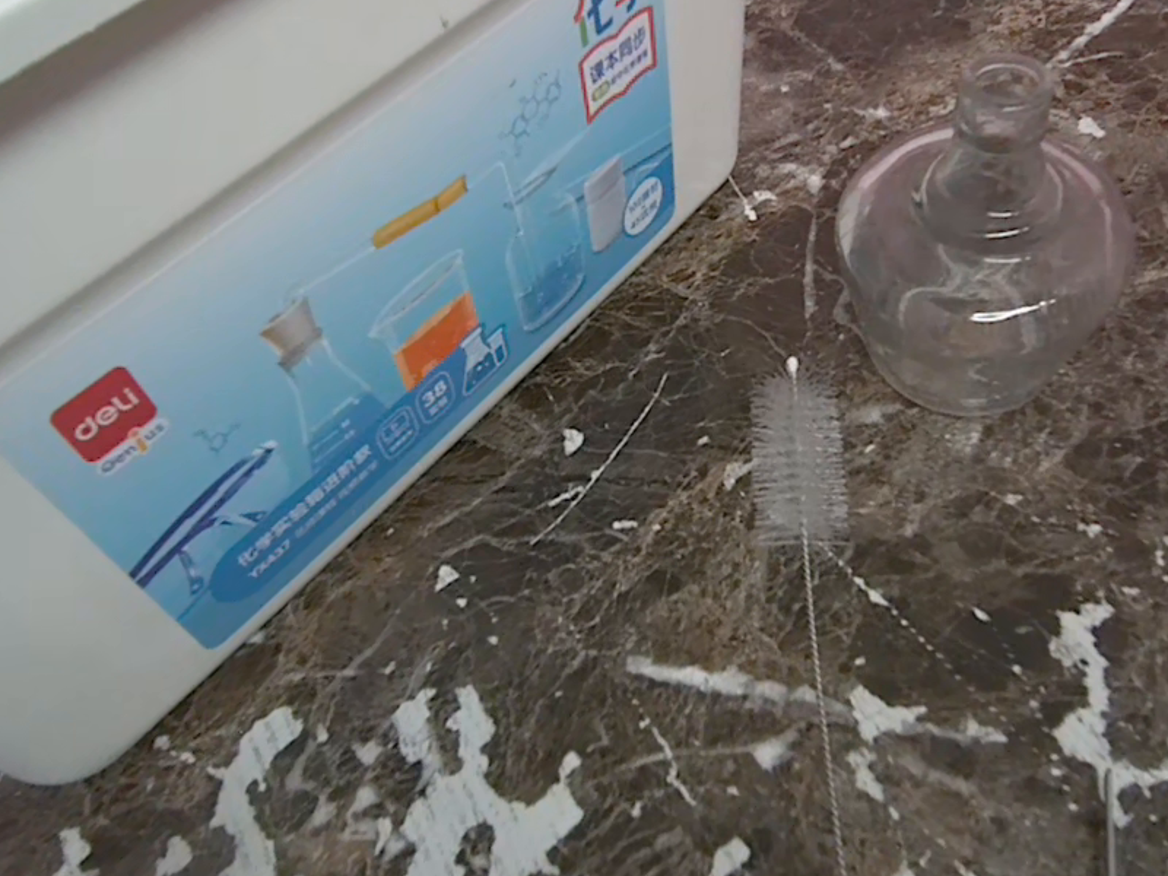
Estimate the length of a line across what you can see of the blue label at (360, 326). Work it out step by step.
Actual size ≈ 17.9 cm
Edges: (85, 533), (669, 95)
Size in the image = √((669 − 85)² + (533 − 95)²) = 730 px
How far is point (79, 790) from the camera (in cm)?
24.5
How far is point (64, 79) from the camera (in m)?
0.151
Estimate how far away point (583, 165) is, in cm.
27.0
